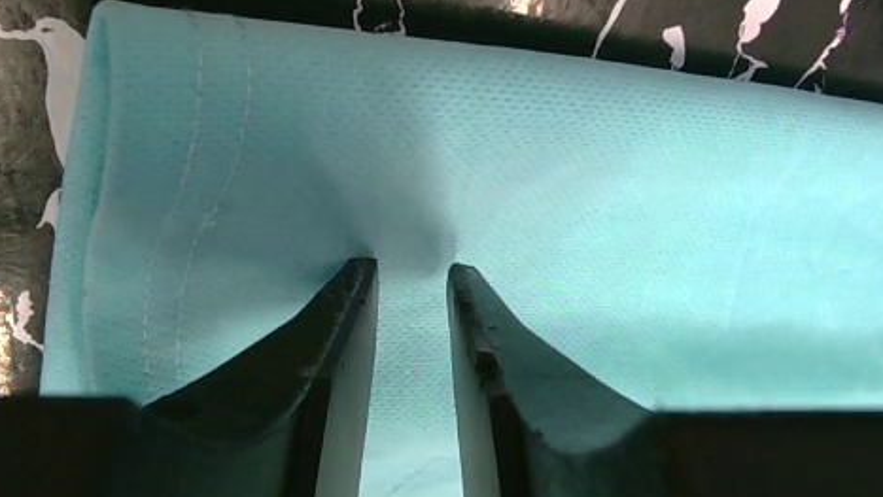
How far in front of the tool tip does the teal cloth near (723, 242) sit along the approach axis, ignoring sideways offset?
29 millimeters
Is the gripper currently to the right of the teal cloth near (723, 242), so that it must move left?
No
